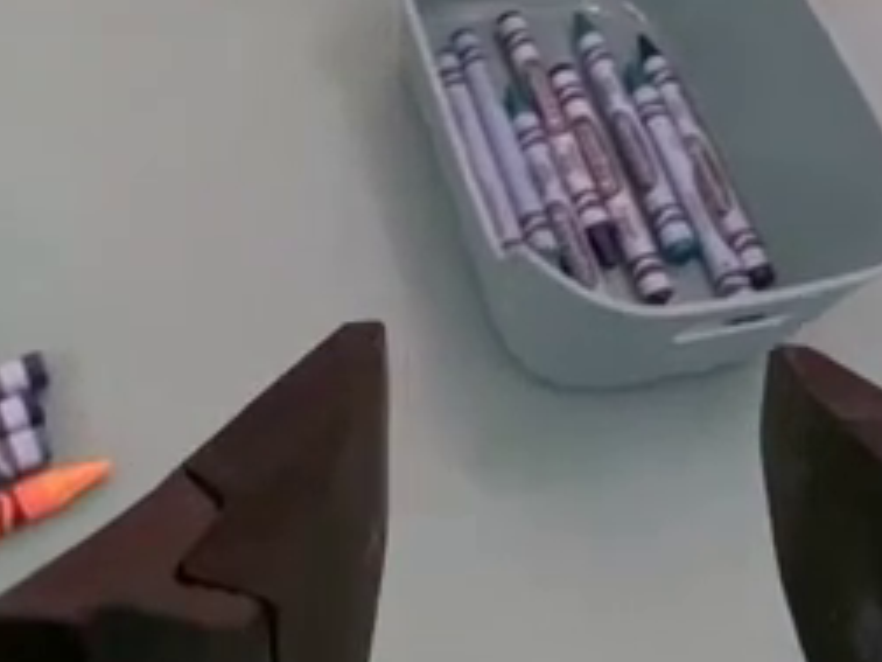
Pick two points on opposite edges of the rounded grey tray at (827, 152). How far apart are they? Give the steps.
Real size ≈ 10.9 cm
Edges: (438, 155), (824, 28)
Size in pixels = √((824 − 438)² + (155 − 28)²) = 406 px
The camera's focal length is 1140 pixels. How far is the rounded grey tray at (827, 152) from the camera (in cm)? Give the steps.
Depth = focal length × real size ÷ size in pixels = 1140 × 10.9 ÷ 406 = 30.6 cm
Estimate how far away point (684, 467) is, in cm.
28.2
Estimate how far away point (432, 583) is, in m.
0.25
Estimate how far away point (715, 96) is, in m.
0.34
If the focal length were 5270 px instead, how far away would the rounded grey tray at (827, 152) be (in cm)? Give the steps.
Depth = focal length × real size ÷ size in pixels = 5270 × 10.9 ÷ 406 = 141.5 cm
